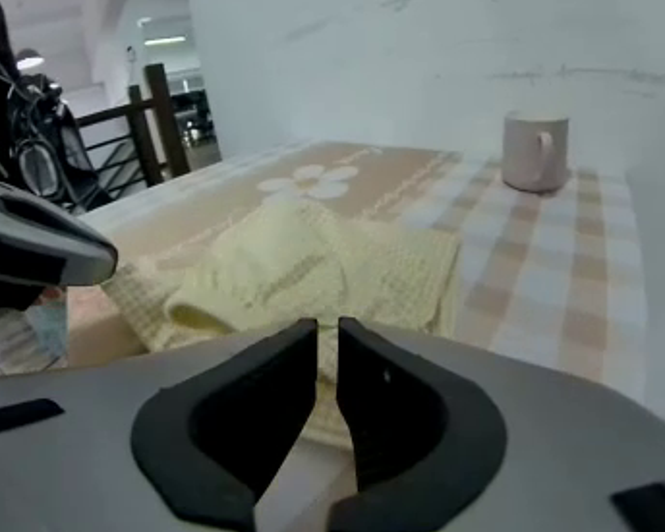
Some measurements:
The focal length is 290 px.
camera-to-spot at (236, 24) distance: 67.2 cm.
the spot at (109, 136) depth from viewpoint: 236.1 cm.
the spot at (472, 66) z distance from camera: 36.6 cm.
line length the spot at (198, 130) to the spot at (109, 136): 248.3 cm.
